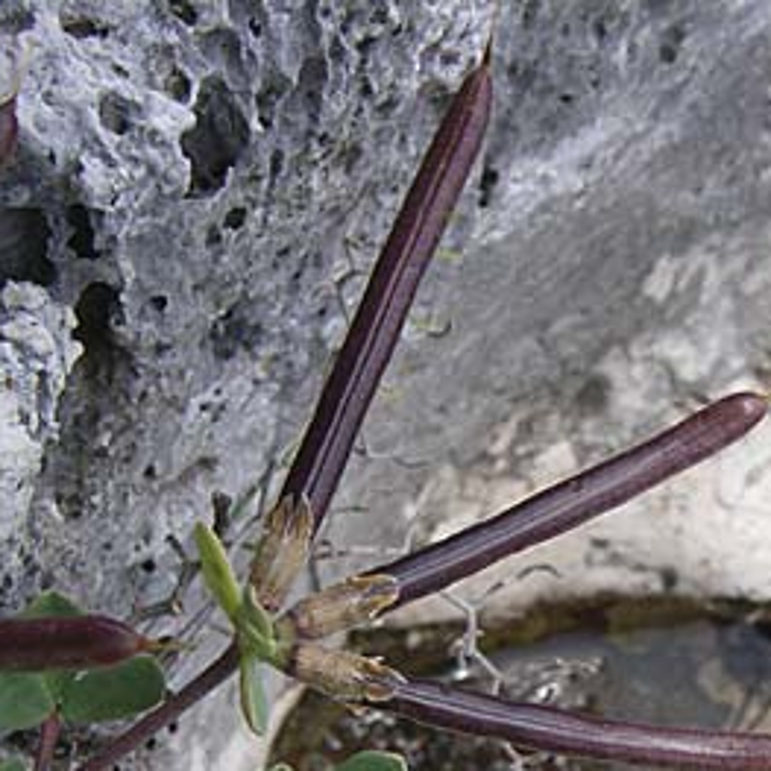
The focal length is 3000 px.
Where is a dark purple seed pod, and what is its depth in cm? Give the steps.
Pixel: (391, 300)
Edges: (315, 529), (485, 60)
Size in pixels = sqrt((485 - 315)^2 + (529 - 60)^2) = 499 px
Actual size: about 3.6 cm
Distance = focal length * actual size / size in pixels = 3000 * 3.6 / 499 = 21.6 cm
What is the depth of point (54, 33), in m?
0.215
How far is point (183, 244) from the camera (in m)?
0.230
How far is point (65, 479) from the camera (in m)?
0.240
